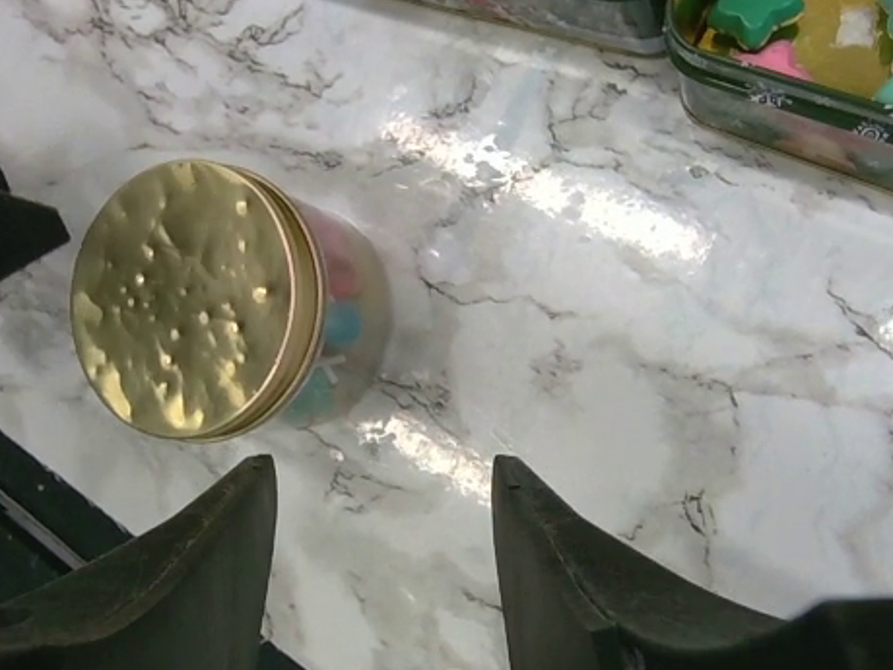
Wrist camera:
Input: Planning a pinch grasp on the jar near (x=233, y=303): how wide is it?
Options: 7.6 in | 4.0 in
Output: 4.0 in
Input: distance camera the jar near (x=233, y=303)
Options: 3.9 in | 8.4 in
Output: 8.4 in
